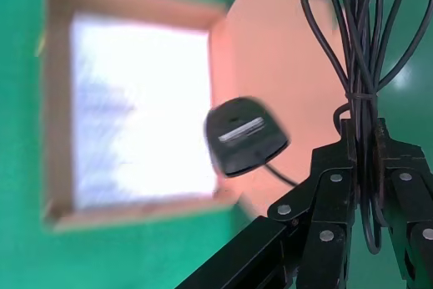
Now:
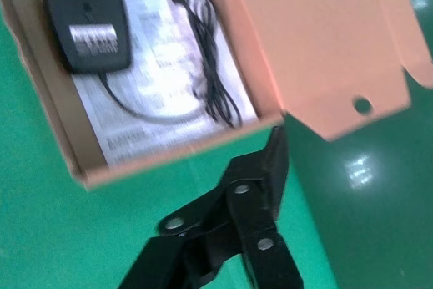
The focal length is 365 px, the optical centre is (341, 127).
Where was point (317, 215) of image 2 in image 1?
hidden
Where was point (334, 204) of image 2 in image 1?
hidden
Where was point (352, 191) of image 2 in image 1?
hidden
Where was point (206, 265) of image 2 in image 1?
on the gripper
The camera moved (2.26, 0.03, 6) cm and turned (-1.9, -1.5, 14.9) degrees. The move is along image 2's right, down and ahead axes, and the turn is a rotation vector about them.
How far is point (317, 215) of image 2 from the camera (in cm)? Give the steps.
In image 1: hidden, so can't triangulate
Depth by eye ≈ 43.2 cm
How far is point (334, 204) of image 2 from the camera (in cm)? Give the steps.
In image 1: hidden, so can't triangulate
Depth by eye ≈ 44.8 cm
